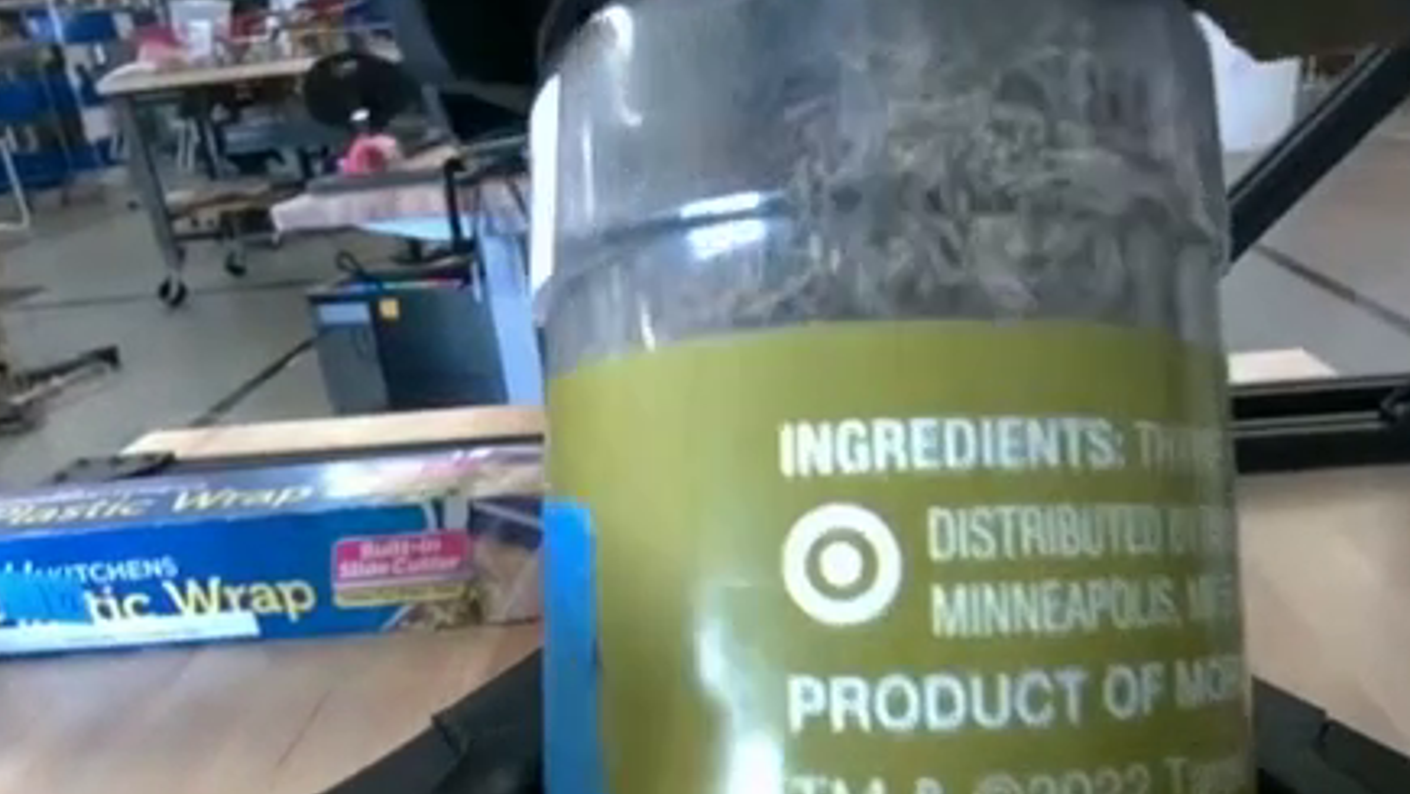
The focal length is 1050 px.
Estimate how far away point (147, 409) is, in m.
3.083
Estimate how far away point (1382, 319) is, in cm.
284.7
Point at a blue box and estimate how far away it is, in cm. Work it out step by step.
Position in the image: (354, 546)
Opposite edges: (190, 478), (203, 640)
Apparent span = sqrt((203 - 190)^2 + (640 - 478)^2) = 163 px
True span ≈ 7.0 cm
Distance = focal length * true span / apparent span = 1050 * 7.0 / 163 = 45.1 cm
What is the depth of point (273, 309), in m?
4.092
